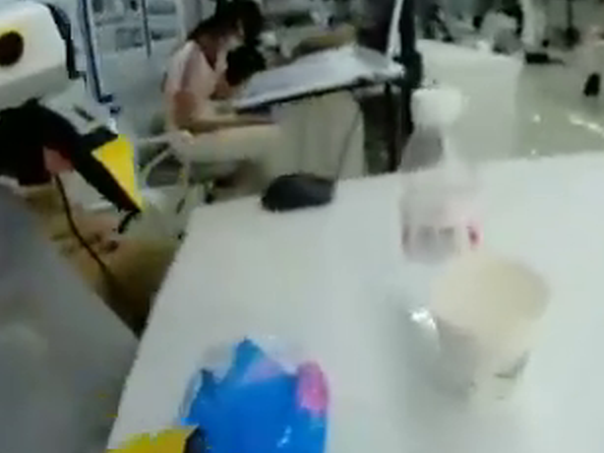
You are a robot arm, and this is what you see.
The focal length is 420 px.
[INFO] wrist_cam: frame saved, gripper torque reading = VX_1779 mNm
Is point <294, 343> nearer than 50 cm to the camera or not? yes
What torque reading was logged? The logged gripper torque reading was VX_1779 mNm.
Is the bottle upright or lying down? Upright
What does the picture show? A blurry view of a white table with a cup, a clear bottle, a black mouse-like object and a blue and pink item on it, with people seated in the background.
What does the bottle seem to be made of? It seems to be made of clear plastic.
